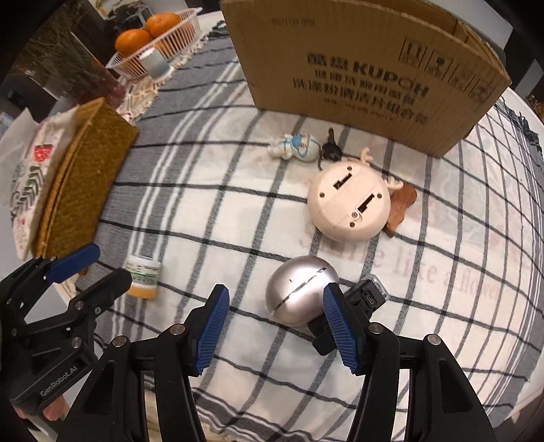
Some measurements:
Give me the depth of pixel (382, 292). I need it in inches.
Answer: About 5.8 inches from the camera.
When you look at this photo, can you tell me which of the two, pixel (362, 136) or the cream round toy located at (350, 204), is positioned farther away from the camera that took it?
Answer: The more distant is pixel (362, 136).
Is the small figure keychain located at (294, 146) at less than 11 inches from the camera?
Answer: Yes
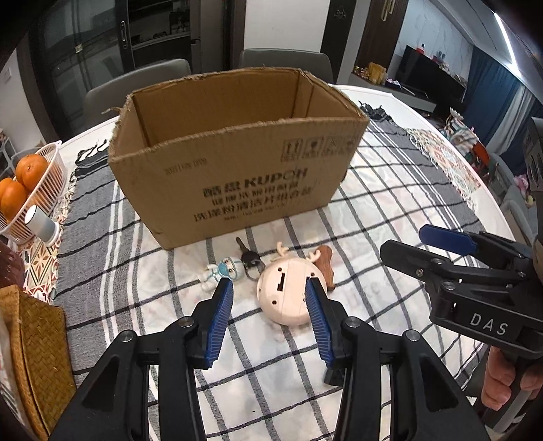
Give me the depth of the open cardboard box located at (237, 183). I need it in inches.
Answer: About 7.1 inches from the camera.
When you look at this photo, can you tell me which of the two, pixel (245, 194) or pixel (253, 250), is positioned farther away from the camera that took it?
Answer: The more distant is pixel (253, 250).
Is pixel (271, 248) at less than 6 inches from the camera?
Answer: No
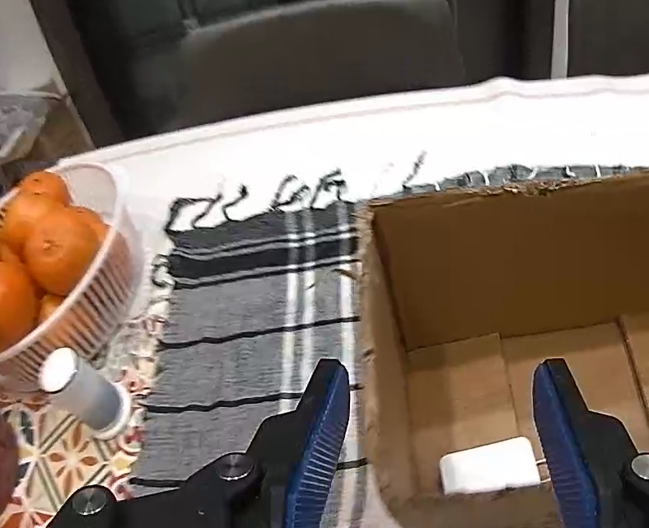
Give me the depth of the white block-shaped adapter located at (488, 466). I need it in inches.
Answer: About 10.0 inches from the camera.
When you look at this photo, can you tell me which of the two, pixel (240, 163) or the open cardboard box located at (571, 245), is positioned farther away from the camera that took it?
Answer: The more distant is pixel (240, 163).
Is pixel (382, 178) at less than 10 inches from the camera?
Answer: No
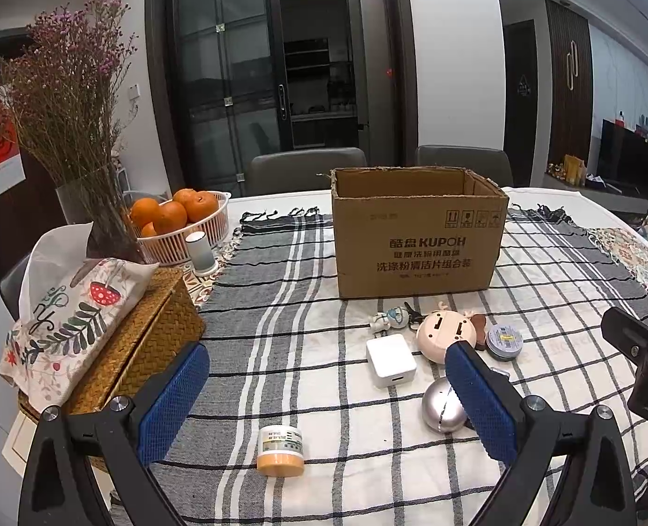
Give me the depth of the silver egg-shaped case located at (442, 405). I need it in inches.
Answer: About 8.8 inches from the camera.
When you look at this photo, can you tell me which of the two, the white charger cube located at (390, 360) or the small figurine keychain located at (390, 317), is positioned farther away from the camera that took it?
Answer: The more distant is the small figurine keychain.
Is pixel (379, 90) at less than 80 inches from the camera?
Answer: Yes
